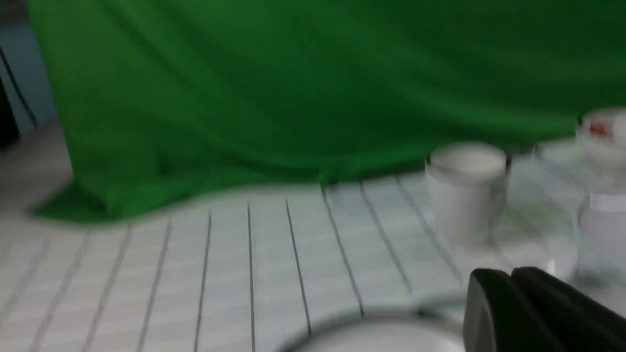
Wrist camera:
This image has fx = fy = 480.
Estimate the real-world distance between point x=492, y=16 and point x=456, y=329. Give it in millimetres. Just the number. 431
Point x=456, y=329: more than 200 mm from the lens or not? yep
Is the distance from the camera to point x=492, y=16 smaller than the distance from the camera to point x=623, y=298? nope
which is deeper point x=246, y=169 or point x=563, y=195 point x=246, y=169
What's the depth to point x=45, y=237? Give it in millimetres. Just the number. 559
Check: point x=441, y=60 nearer than 300 mm to camera? nope
